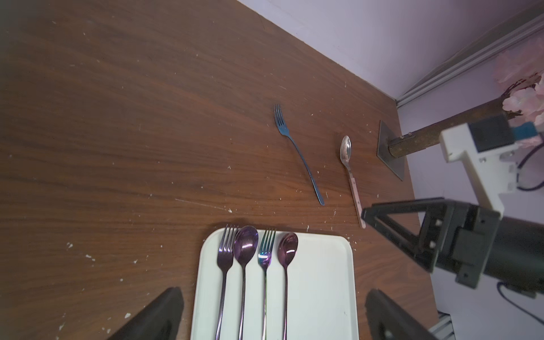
<question>What forward advance puts the fingertips level with the blue fork at [299, 153]?</question>
<answer>It's 0.35 metres.</answer>
<question>gripper has to go right for the blue fork at [299, 153]?</question>
<answer>Yes</answer>
